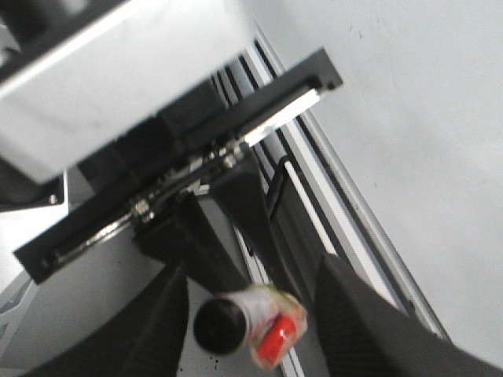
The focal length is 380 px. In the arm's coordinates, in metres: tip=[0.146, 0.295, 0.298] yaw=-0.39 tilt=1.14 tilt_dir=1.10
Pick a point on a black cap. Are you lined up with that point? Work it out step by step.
Black cap: at (221, 321)
Where the gripper would land if it went straight down: (252, 298)
Error right in the picture ≈ -0.011 m
Error up in the picture ≈ -0.013 m
Picture right, in the arm's axes = (cos(yaw), sin(yaw)) = (cos(-0.39), sin(-0.39)) = (0.925, -0.380)
Picture up, in the arm's axes = (-sin(yaw), cos(yaw)) = (0.380, 0.925)
Move = error right * picture right + error up * picture up = -0.011 * (0.925, -0.380) + (-0.013) * (0.380, 0.925) = (-0.015, -0.008) m
New position = tip + move = (0.146, 0.295) + (-0.015, -0.008) = (0.131, 0.287) m
Length of the move = sqrt((-0.015)^2 + (-0.008)^2) = 0.017 m
Lined up (within 0.02 m)? 0.017 < 0.02, so yes
